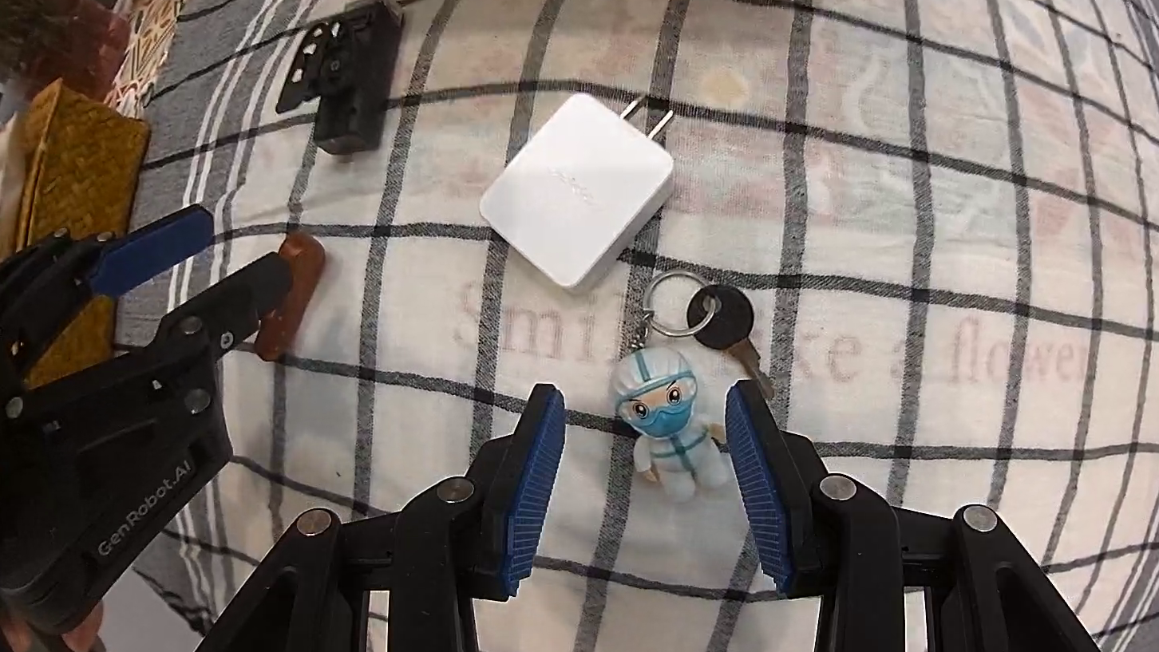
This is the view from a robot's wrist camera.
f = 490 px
If y coordinates were measured upward from the bottom edge of the photo, which of the doctor-figure keychain or the white charger would have the larger y?
A. the white charger
B. the doctor-figure keychain
Answer:
A. the white charger
Should someone behind the camera, looking the same way, grab the checked cloth at (965, 175) with their left or right hand to avoid reaching across their body?
A. right
B. left
Answer:
A. right
